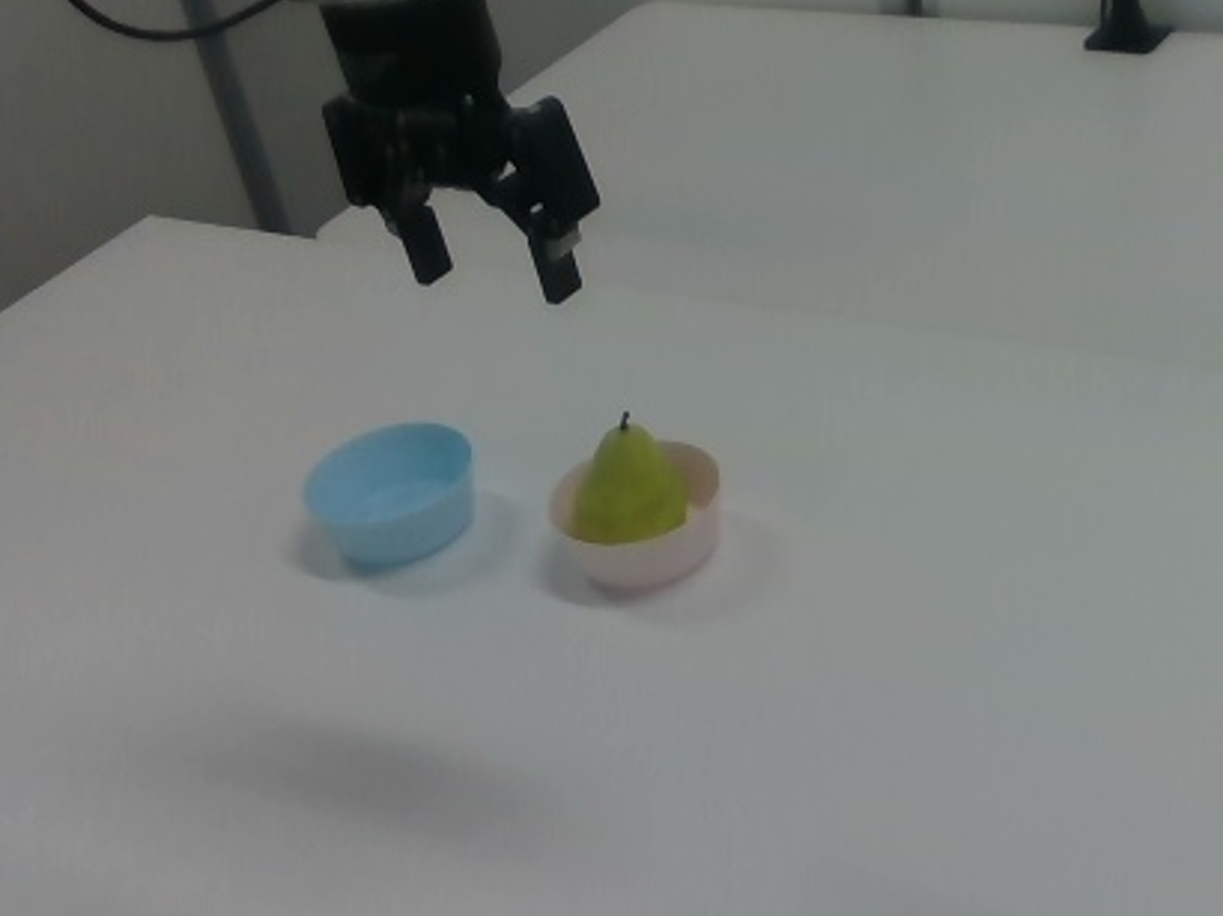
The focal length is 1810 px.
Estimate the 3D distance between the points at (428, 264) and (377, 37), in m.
0.15
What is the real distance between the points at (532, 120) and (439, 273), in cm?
14.7
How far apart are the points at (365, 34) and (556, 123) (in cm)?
9.5
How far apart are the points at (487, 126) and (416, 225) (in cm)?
10.5
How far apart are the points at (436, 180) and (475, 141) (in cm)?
4.4
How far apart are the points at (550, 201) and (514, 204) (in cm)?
2.5
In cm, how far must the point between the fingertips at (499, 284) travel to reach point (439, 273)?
4.3
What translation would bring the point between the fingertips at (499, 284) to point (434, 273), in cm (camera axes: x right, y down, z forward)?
-3.9, -0.8, 1.9
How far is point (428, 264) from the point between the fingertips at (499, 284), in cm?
4.5
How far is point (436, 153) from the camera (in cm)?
88.0
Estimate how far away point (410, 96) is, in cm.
84.9
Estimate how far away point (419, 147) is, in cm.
89.4
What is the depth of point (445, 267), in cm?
96.8
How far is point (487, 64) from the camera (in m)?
0.86
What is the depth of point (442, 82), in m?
0.85
